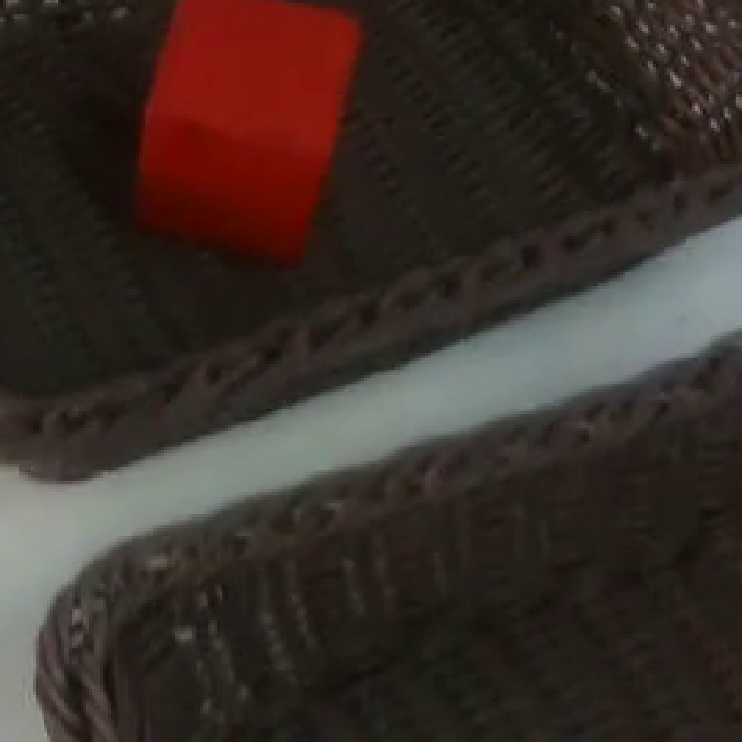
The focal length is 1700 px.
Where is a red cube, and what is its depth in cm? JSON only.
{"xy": [257, 65], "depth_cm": 45.2}
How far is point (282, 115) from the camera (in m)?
0.45
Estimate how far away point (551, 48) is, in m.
0.54
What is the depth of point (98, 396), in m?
0.40
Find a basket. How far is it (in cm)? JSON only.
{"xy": [601, 70], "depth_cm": 53.3}
